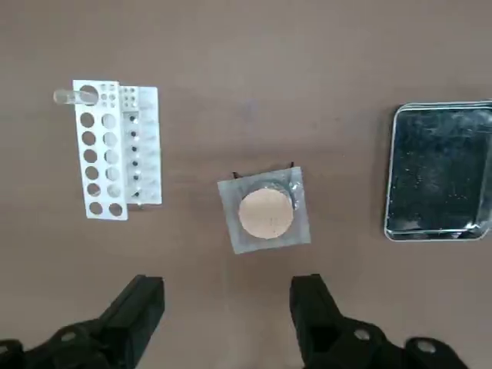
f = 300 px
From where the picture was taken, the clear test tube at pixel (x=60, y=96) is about 14.4 inches away.
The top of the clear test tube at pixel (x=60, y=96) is 7.3 inches above the table.
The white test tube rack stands 5.8 inches high.
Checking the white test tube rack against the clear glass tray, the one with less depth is the white test tube rack.
